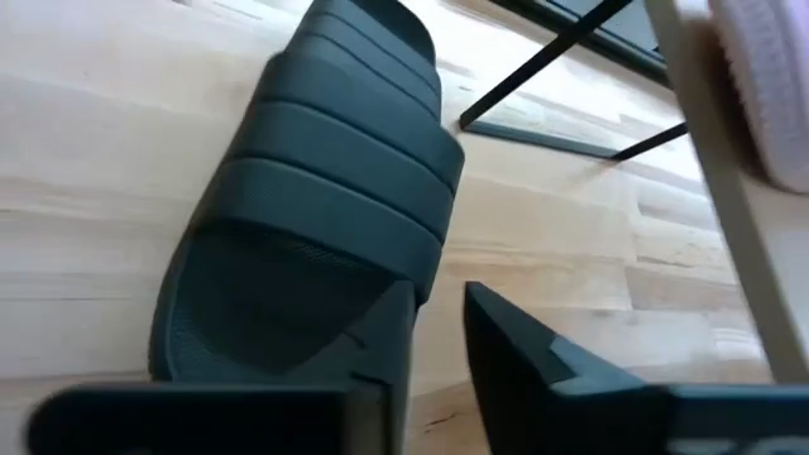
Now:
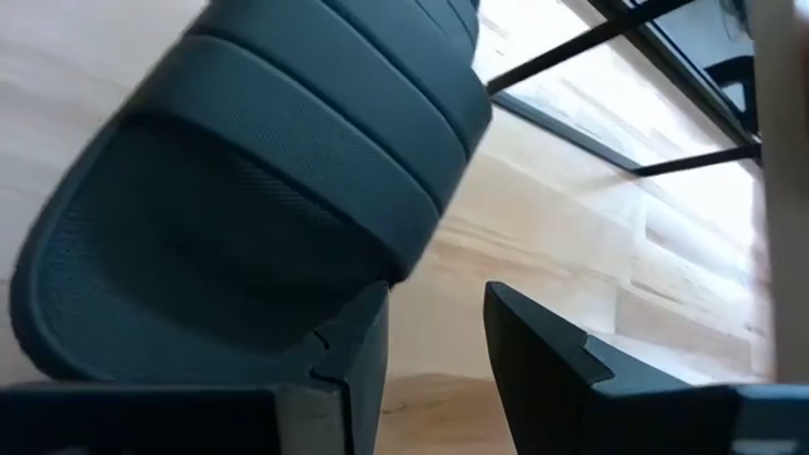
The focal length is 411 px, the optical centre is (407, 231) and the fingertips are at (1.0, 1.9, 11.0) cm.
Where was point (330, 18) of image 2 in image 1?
[326, 121]
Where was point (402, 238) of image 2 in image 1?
[415, 268]
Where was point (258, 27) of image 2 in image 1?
[275, 143]
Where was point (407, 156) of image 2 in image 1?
[406, 206]
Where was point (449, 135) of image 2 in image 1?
[434, 181]
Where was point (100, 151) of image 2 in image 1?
[185, 258]
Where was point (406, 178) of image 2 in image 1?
[408, 222]
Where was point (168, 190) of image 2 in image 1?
[237, 272]
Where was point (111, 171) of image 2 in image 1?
[196, 269]
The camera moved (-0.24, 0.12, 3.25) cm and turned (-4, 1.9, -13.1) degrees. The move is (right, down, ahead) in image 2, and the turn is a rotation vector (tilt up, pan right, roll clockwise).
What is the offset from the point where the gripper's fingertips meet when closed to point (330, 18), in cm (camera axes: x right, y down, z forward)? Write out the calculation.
Match in image 1: (326, 121)
Lens distortion: small
Corrected for the turn = (326, 121) rotated by (4, -1.9, 13.1) degrees = (341, 71)
Disparity in y = 71 - 18 = 53 px
Pixels from centre = 71 - 231 = -160 px
Depth = (focal length * move down - pixels from centre * move ahead) / disparity = (411 * 0.12 - (-160) * 3.25) / 53 = (49.32 - (-520)) / 53 = 569.32 / 53 = 10.7 cm
Right of the camera = (x - centre x) * depth / focal length = (330 - 407) * 10.7 / 411 = -2.0 cm
Down from the camera = (y - centre y) * depth / focal length = (18 - 231) * 10.7 / 411 = -5.5 cm
From the fingertips = (right, down, depth) - fingertips = (-2.0, -5.5, 10.7) - (1.0, 1.9, 11.0) = (-3.0, -7.4, -0.3) cm
Between the fingers? no
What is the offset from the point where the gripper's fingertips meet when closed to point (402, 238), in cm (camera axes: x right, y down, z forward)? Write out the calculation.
Match in image 1: (415, 268)
Lens distortion: small
Corrected for the turn = (415, 268) rotated by (4, -1.9, 13.1) degrees = (396, 239)
Disparity in x = 396 - 402 = -6 px, too small to triangulate
Depth by eye: about 11.9 cm
Right of the camera = (x - centre x) * depth / focal length = (402 - 407) * 11.9 / 411 = -0.1 cm
Down from the camera = (y - centre y) * depth / focal length = (238 - 231) * 11.9 / 411 = 0.2 cm
From the fingertips = (right, down, depth) - fingertips = (-0.1, 0.2, 11.9) - (1.0, 1.9, 11.0) = (-1.1, -1.7, 0.9) cm
Between the fingers? maybe
